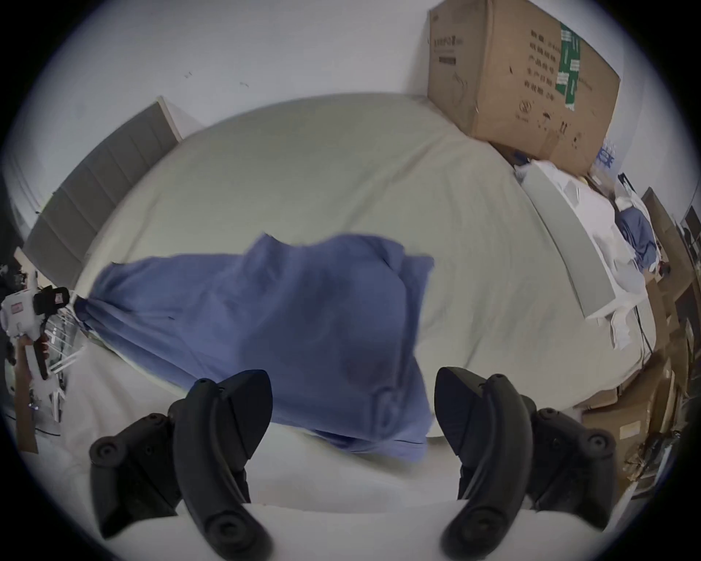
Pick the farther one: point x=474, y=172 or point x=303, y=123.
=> point x=303, y=123
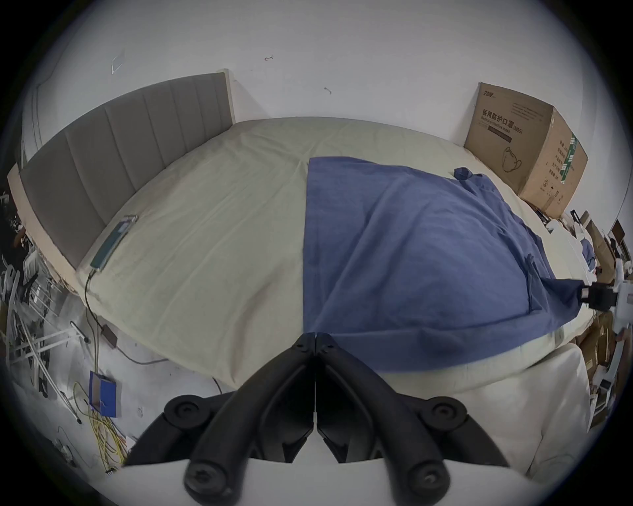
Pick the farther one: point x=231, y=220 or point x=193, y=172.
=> point x=193, y=172
